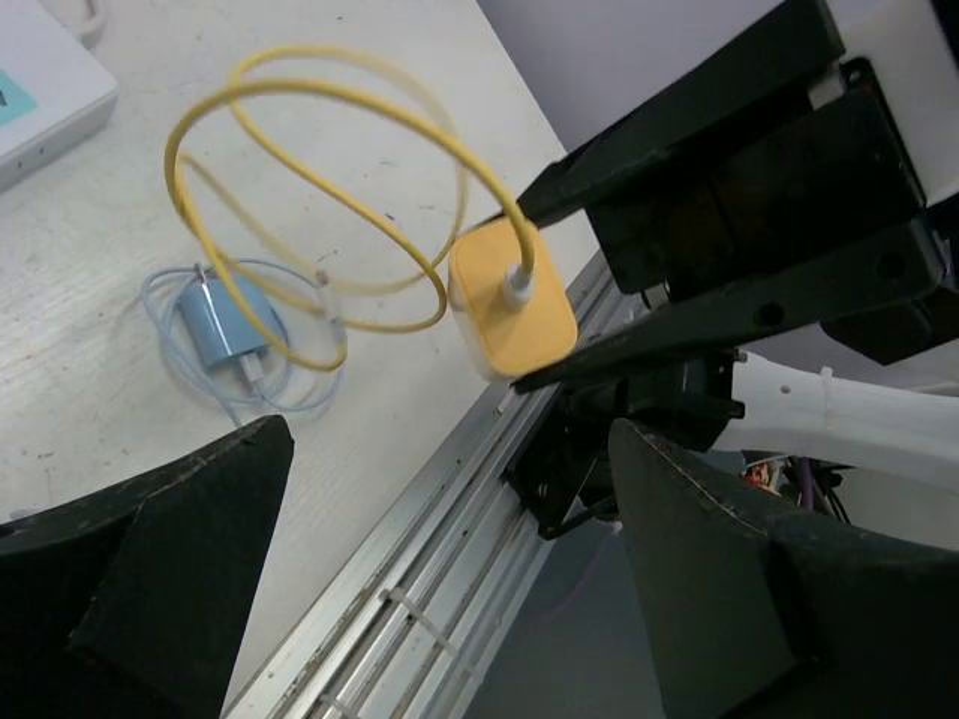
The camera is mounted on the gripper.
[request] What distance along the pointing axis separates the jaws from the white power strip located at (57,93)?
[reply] Still 19.9 centimetres.
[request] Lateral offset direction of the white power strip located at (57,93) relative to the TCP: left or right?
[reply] Looks like left.
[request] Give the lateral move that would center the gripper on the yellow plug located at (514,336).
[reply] 1.8 centimetres to the right to line up with the yellow plug located at (514,336).
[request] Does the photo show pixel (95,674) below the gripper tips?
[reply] Yes.
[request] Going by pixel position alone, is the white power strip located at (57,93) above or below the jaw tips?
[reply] In the photo, the white power strip located at (57,93) is above the jaw tips.
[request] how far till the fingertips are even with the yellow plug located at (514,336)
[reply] Still 3.1 centimetres.
